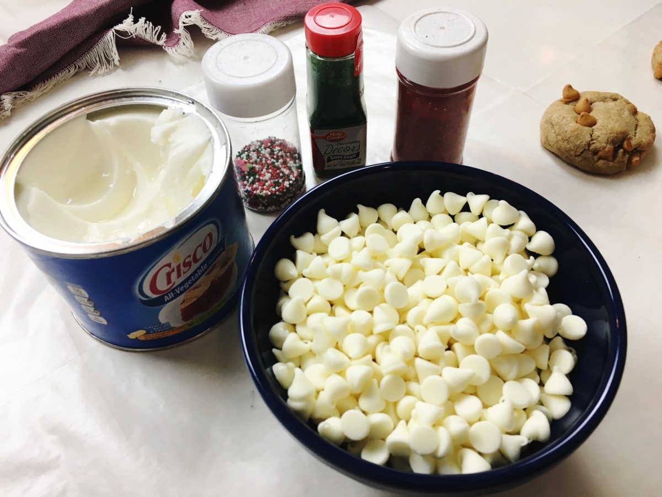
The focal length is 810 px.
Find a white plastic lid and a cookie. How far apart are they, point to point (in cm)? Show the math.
White plastic lid: pixel (249, 75), depth ~ 41.0 cm
Cookie: pixel (597, 131), depth ~ 46.8 cm
Difference in the image plane ~ 19.5 cm
Depth difference = 46.8 - 41.0 = 5.8 cm
Total distance = sqrt(difference in the image plane**2 + depth difference**2) = sqrt(19.5**2 + 5.8**2) = 20.3 cm
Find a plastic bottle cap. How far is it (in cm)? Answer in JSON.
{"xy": [441, 47], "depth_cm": 39.9}
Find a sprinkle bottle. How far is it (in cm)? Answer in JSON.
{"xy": [257, 116], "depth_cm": 42.1}
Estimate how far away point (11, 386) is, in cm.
41.1
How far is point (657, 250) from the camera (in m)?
0.443
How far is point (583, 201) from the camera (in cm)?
46.9
